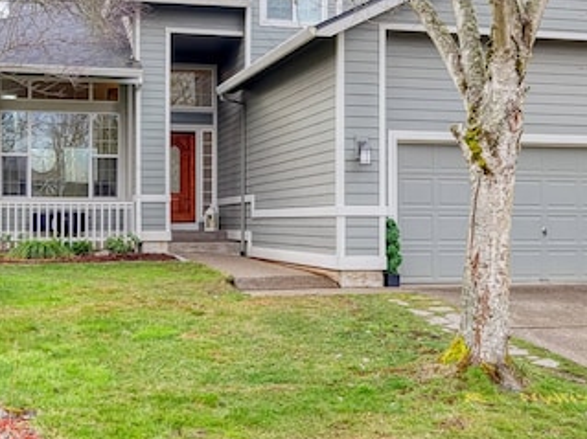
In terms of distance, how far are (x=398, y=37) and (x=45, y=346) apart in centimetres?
656

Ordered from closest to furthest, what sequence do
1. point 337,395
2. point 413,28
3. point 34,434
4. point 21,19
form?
1. point 34,434
2. point 337,395
3. point 413,28
4. point 21,19

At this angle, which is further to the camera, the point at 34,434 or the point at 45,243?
the point at 45,243

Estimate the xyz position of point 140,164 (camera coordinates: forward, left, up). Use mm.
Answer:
(15130, 2744, 999)

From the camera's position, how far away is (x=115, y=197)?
16.5 metres

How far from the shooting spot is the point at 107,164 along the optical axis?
1647 centimetres

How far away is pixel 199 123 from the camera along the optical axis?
17.6 meters

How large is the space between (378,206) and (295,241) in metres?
2.18

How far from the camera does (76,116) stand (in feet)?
53.4

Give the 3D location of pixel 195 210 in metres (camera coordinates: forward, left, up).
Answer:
(17.80, 2.06, 0.20)

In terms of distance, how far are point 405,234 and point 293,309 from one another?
9.81 feet

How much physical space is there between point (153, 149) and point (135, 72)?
1.42m

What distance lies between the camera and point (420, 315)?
880 centimetres

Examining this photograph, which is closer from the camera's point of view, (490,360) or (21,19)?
(490,360)

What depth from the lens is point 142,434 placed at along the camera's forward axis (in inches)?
191

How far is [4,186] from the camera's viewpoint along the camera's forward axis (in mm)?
15892

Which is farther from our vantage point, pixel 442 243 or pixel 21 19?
pixel 21 19

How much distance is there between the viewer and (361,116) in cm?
1111

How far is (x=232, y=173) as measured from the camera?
54.6 feet

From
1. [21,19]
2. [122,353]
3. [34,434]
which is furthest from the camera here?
[21,19]

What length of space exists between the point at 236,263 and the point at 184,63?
233 inches

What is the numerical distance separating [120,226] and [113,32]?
3724 mm

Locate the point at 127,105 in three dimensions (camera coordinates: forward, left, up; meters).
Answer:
(16.08, 3.18, 2.19)
